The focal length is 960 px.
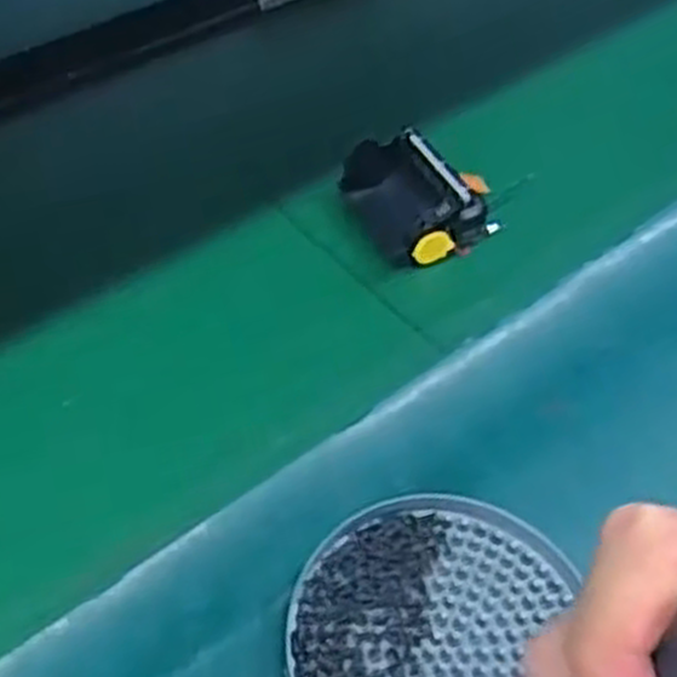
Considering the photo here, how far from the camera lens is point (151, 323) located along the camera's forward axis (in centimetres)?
48.6

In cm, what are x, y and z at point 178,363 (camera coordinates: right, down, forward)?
(-8.0, 1.3, 47.8)

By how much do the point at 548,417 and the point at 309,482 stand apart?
0.376 ft

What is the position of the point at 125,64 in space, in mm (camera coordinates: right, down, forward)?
(-140, -179, 612)

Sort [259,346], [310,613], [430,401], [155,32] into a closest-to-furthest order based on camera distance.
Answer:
[310,613], [430,401], [259,346], [155,32]

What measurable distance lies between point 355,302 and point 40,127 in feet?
0.831

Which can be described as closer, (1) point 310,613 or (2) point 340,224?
(1) point 310,613

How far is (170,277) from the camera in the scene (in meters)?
0.502

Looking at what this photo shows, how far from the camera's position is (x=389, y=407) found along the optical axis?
1.413ft

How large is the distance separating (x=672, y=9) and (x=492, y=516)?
1.674 feet

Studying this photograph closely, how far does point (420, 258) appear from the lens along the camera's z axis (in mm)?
495

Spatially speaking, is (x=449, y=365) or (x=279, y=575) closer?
(x=279, y=575)

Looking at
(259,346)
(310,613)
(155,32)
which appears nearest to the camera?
(310,613)

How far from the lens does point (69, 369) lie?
1.532ft

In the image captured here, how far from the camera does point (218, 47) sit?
649 millimetres

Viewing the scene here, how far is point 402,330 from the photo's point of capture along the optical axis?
1.565 ft

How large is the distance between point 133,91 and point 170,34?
45 mm

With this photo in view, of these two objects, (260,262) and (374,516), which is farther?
(260,262)

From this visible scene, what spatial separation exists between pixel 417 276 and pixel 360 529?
155 millimetres

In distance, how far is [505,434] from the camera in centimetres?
43.3

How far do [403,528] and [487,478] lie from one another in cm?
5.2

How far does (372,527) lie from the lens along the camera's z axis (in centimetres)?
38.5

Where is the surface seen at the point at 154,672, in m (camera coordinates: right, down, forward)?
(-0.067, 0.120, 0.354)
